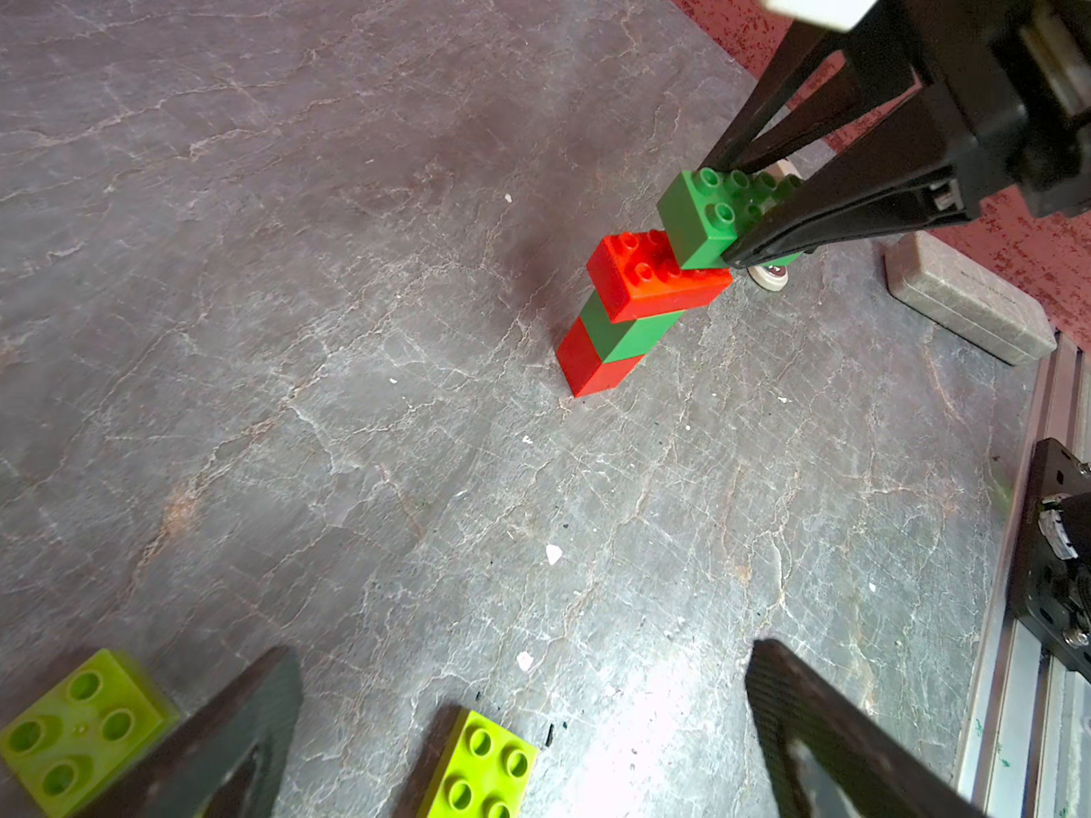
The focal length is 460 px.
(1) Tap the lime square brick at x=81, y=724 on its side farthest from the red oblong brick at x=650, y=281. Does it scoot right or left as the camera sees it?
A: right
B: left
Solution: A
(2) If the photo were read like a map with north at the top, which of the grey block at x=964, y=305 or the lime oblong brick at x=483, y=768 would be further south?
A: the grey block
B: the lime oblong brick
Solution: B
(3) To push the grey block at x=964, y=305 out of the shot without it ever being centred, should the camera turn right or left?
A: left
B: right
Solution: A
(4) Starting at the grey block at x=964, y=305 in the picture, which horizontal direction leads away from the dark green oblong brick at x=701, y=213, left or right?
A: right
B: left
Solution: A
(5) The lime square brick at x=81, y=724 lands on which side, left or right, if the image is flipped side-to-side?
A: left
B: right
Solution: B
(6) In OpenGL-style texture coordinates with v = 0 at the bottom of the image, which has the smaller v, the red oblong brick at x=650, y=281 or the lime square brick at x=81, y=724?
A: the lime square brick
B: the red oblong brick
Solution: A
